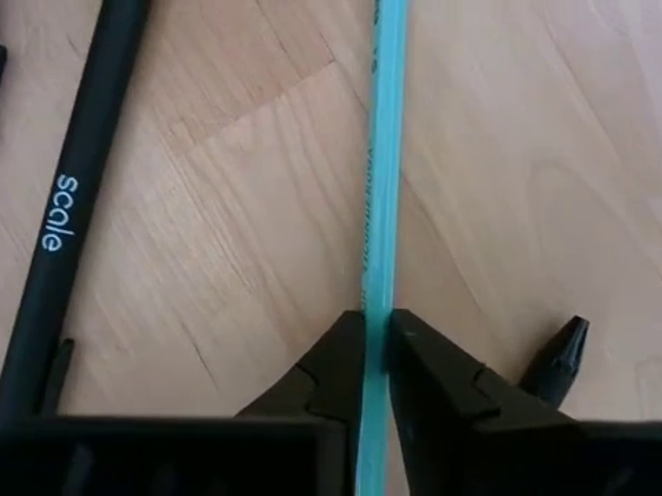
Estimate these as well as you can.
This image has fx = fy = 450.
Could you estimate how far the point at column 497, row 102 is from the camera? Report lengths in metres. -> 0.105
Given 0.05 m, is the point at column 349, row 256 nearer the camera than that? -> No
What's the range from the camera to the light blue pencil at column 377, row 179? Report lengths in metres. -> 0.104
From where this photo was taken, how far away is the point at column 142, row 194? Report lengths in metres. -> 0.110
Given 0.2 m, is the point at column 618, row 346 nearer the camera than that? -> Yes
